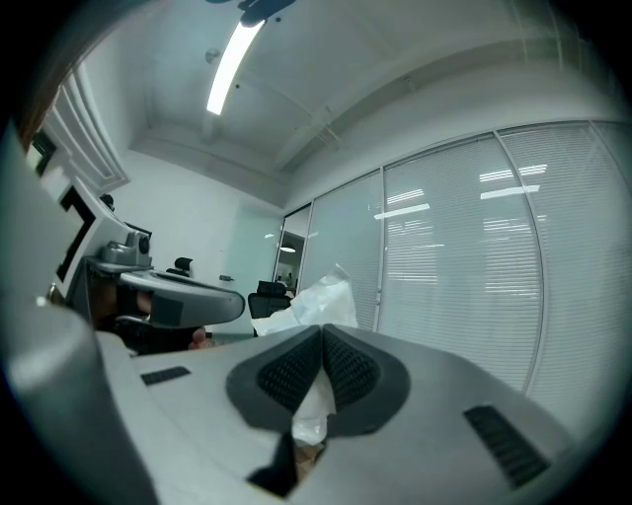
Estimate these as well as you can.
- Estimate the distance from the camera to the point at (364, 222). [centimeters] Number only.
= 136
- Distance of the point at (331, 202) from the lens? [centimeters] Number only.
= 181
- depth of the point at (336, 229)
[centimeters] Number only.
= 162
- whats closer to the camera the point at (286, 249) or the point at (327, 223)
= point at (327, 223)
